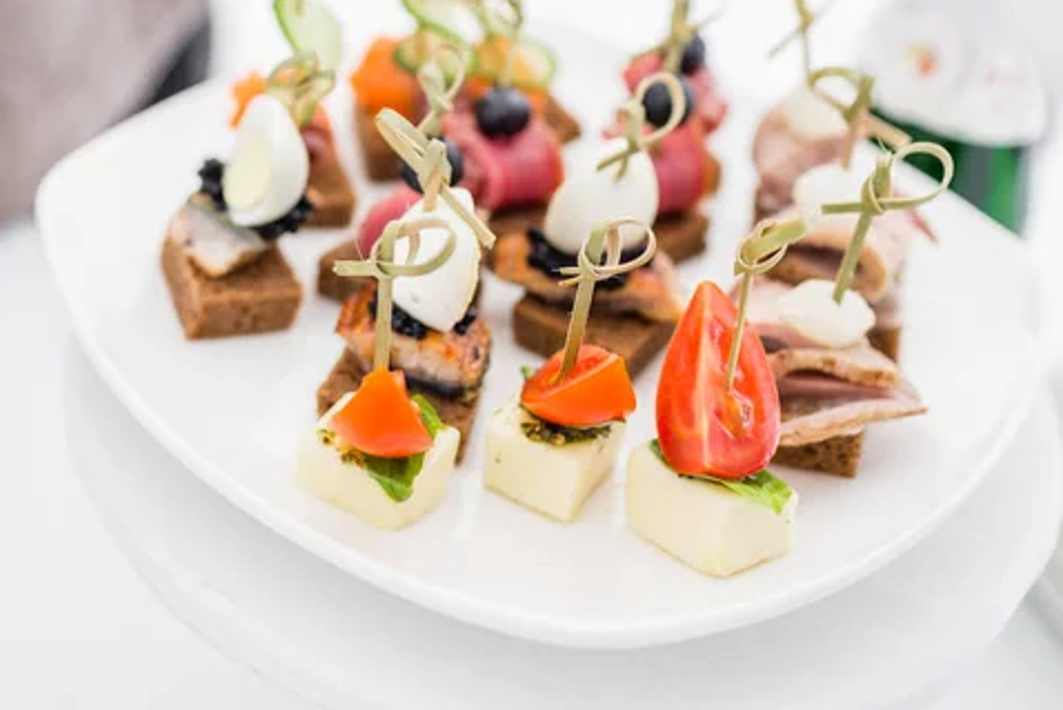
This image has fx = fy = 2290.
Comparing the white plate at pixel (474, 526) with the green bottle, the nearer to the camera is the white plate.
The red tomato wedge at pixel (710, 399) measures 2.8 cm across.
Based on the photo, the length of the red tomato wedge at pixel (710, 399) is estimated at 4.6 cm.
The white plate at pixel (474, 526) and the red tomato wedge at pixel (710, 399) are 6.5 cm apart.
